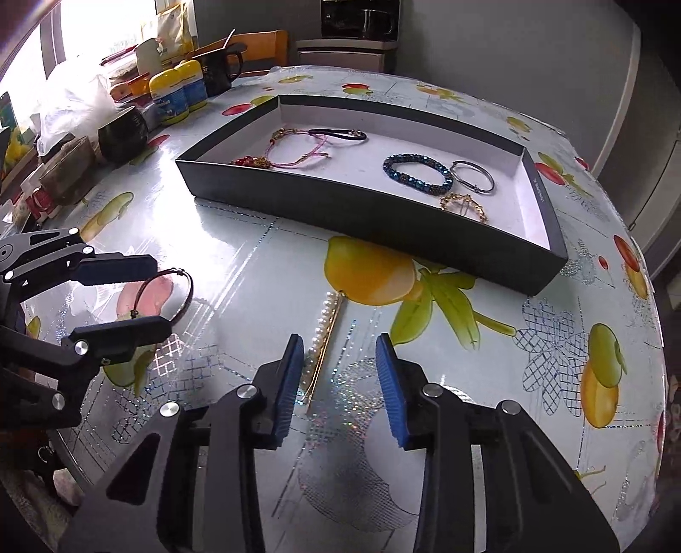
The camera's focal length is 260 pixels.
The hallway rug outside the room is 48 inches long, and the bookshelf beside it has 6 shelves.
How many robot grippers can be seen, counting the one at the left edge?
There are two grippers.
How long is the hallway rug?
48 inches
How far is the black mug at [217, 68] located from the black tray at [383, 217]? In centimeters, please. Roughly is fine.
57
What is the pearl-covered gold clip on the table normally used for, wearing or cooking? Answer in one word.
Wearing
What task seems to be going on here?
Sorting jewellery into a box
